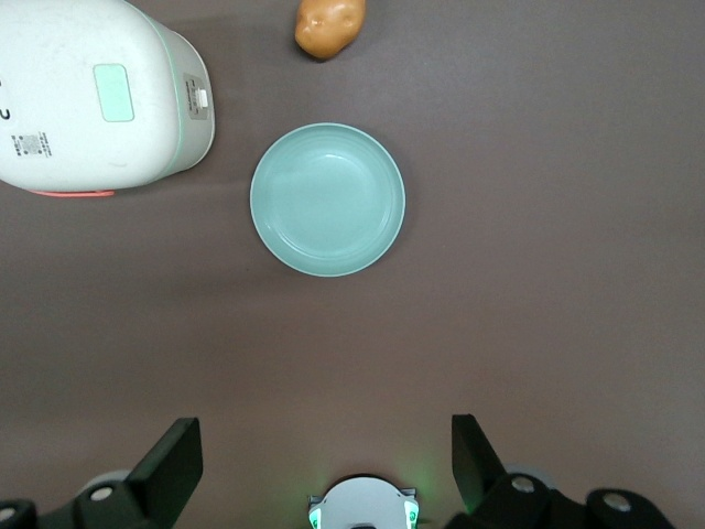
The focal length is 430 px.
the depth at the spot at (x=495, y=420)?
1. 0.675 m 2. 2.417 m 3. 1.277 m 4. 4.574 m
1. 0.675 m
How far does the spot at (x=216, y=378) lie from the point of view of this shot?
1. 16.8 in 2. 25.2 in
2. 25.2 in
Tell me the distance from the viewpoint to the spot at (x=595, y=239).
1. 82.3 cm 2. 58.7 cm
2. 58.7 cm
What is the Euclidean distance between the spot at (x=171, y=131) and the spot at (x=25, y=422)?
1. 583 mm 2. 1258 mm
1. 583 mm
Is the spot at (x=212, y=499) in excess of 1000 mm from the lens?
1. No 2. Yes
1. No
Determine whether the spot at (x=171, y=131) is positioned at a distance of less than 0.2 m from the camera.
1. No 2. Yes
1. No
